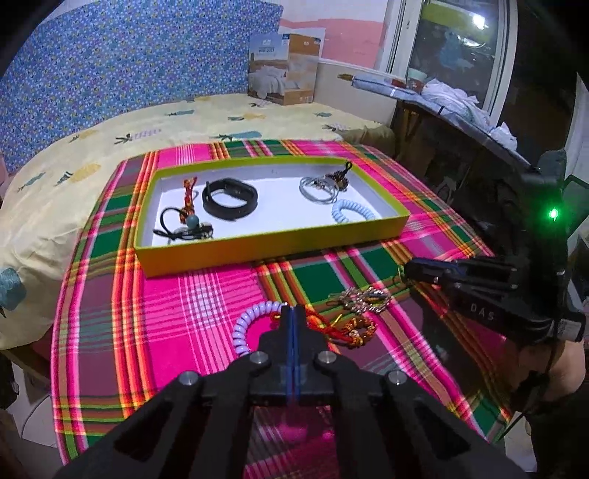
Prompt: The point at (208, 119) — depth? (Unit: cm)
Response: Approximately 81.0 cm

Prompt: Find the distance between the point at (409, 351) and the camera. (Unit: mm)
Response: Approximately 152 mm

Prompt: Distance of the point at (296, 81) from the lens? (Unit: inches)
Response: Approximately 45.4 in

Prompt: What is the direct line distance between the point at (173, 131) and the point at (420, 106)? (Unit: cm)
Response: Approximately 82.8 cm

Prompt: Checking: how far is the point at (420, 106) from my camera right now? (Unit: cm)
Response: Approximately 45.9 cm

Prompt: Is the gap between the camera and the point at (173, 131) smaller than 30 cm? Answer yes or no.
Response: No

